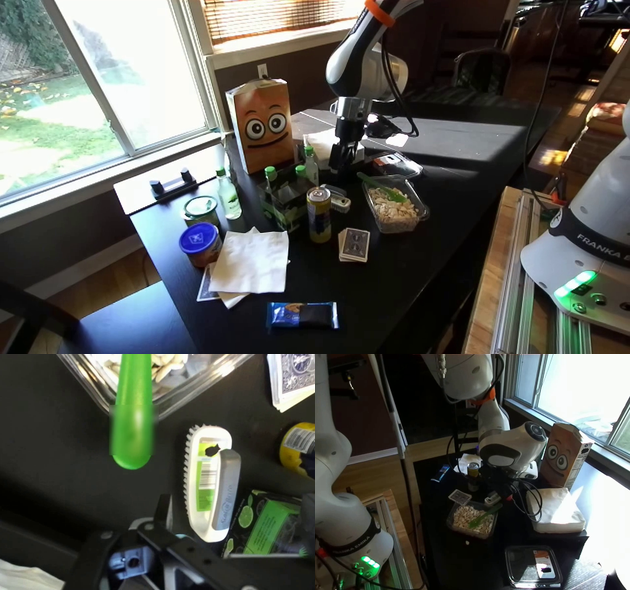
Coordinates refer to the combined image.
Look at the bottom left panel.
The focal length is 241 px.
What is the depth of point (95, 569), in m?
0.087
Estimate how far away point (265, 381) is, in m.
0.243
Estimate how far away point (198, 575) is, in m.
0.079
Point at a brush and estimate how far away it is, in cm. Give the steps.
Location: (207, 485)
Opposite edges: (204, 541), (216, 426)
Span in the image = √((216 - 204)² + (541 - 426)²) = 116 px
Real span ≈ 10.2 cm
Distance from the camera = focal length × real span / span in the image = 241 × 10.2 / 116 = 21.2 cm
